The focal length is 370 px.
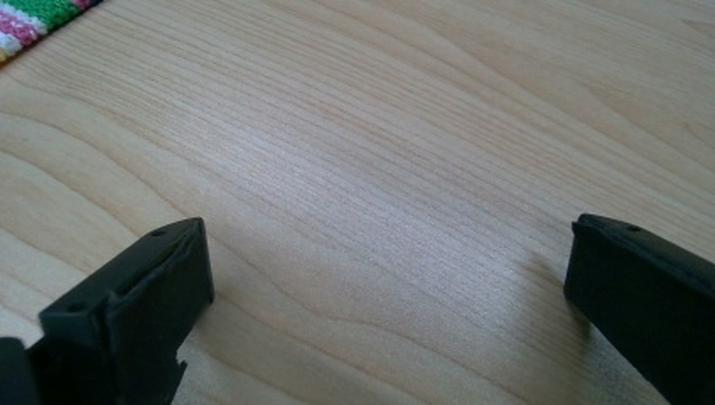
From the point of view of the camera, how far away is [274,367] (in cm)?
8.8

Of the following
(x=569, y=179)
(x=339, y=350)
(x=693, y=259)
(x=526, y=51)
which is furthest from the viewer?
(x=526, y=51)

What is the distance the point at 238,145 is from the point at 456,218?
7.1 centimetres

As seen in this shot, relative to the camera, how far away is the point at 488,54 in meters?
0.133

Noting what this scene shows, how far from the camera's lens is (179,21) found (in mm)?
143

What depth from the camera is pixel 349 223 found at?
105 mm

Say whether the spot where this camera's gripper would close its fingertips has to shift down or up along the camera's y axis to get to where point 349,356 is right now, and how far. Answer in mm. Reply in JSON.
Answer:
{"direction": "down", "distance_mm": 31}

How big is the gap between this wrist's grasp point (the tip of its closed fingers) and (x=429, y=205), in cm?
1.5

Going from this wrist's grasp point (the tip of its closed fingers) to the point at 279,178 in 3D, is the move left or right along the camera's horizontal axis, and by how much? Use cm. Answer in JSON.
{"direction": "left", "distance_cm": 3.2}

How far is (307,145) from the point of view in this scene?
0.116m

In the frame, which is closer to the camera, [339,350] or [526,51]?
[339,350]

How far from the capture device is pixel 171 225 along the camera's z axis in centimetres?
7.8

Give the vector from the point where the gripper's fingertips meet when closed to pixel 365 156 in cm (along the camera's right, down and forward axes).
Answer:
(-0.6, -2.1, 0.2)

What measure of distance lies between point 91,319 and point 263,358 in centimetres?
4.8

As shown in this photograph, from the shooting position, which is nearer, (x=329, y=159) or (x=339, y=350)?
(x=339, y=350)

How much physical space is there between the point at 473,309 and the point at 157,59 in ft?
0.446

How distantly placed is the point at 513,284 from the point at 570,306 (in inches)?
0.60

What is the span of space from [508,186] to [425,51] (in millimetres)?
59

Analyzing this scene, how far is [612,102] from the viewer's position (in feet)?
0.404

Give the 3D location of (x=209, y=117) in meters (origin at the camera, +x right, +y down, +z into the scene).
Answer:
(-0.049, -0.028, 0.122)

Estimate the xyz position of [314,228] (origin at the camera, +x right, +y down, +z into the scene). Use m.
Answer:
(-0.012, 0.008, 0.104)

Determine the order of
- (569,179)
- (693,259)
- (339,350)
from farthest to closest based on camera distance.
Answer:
1. (569,179)
2. (339,350)
3. (693,259)

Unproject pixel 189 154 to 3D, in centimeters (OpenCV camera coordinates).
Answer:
(-5.3, -1.5, 11.5)

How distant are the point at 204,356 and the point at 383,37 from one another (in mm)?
120

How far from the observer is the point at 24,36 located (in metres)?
0.134

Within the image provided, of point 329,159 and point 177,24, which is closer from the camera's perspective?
point 329,159

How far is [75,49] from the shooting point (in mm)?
136
